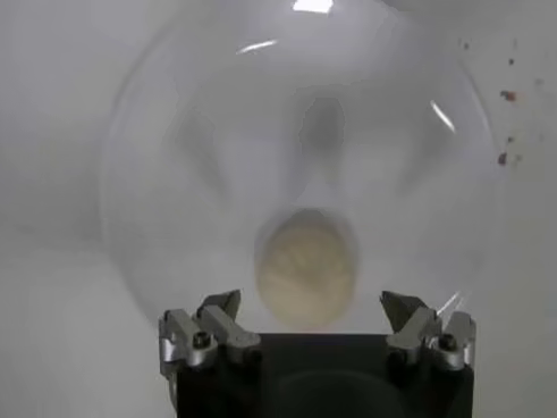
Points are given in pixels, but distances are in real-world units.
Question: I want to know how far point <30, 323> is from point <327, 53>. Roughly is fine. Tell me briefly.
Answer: Estimated: 32 centimetres.

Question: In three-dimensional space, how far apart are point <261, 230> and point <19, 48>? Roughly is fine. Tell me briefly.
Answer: Roughly 24 centimetres in a straight line.

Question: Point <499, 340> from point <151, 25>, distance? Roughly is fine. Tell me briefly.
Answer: Close to 40 centimetres.

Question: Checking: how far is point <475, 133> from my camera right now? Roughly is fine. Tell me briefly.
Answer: Maybe 30 centimetres.

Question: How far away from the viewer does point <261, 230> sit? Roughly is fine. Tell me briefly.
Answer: Depth: 31 centimetres.

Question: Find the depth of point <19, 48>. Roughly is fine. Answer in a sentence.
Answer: Its depth is about 30 centimetres.

